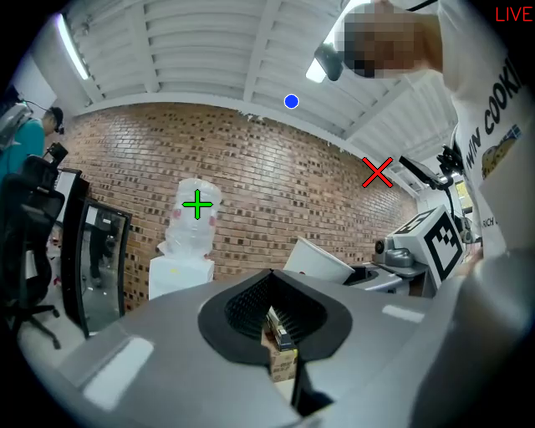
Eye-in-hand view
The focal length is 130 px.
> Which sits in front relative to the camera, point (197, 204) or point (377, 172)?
Point (197, 204).
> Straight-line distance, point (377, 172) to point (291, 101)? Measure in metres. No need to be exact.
1.9 m.
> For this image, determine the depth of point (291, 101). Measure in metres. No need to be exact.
1.4 m.
